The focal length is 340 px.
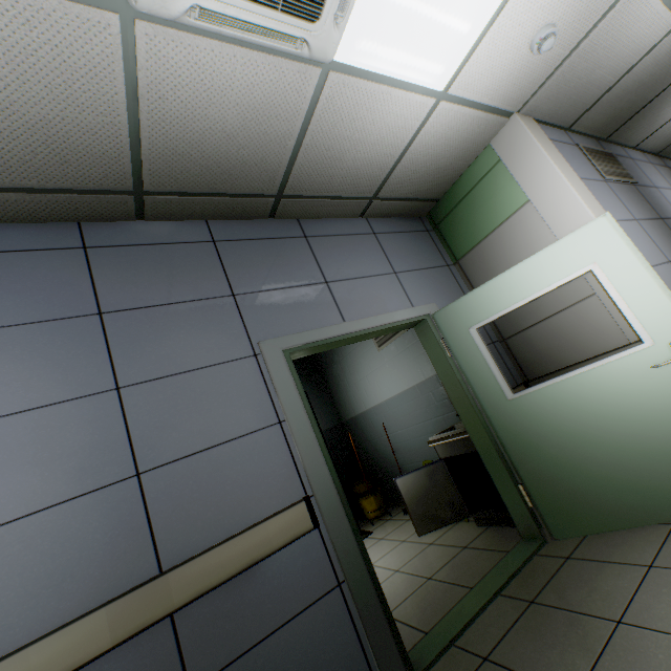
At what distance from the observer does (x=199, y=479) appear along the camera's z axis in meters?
1.86

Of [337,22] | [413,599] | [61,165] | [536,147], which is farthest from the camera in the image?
[536,147]

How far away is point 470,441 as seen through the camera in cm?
331

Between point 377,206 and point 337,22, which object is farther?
point 377,206

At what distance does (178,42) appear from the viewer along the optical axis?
1562 mm

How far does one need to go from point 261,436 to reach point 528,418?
6.89ft

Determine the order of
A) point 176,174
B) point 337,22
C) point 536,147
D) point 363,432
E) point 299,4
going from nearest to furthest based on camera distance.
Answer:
point 299,4
point 337,22
point 176,174
point 536,147
point 363,432

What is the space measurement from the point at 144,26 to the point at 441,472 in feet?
13.6

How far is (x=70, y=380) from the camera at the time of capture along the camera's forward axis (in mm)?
1810

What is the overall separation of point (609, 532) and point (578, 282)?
193 cm

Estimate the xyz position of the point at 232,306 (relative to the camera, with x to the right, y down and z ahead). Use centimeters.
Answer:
(-74, -21, 241)

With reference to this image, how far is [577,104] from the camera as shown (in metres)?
3.20

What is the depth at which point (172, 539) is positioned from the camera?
170 centimetres

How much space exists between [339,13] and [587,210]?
2312mm

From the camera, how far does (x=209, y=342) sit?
2.22m

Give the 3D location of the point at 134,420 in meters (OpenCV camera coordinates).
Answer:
(-1.11, 0.47, 1.85)

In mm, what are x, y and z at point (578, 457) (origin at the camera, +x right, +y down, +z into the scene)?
(1816, 914, 2510)

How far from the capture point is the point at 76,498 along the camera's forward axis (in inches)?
63.5

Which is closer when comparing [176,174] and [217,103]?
[217,103]

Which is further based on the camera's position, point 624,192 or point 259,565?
point 624,192

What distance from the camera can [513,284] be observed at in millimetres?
2756

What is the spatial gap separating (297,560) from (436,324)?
7.27ft

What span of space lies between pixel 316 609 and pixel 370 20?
320 cm
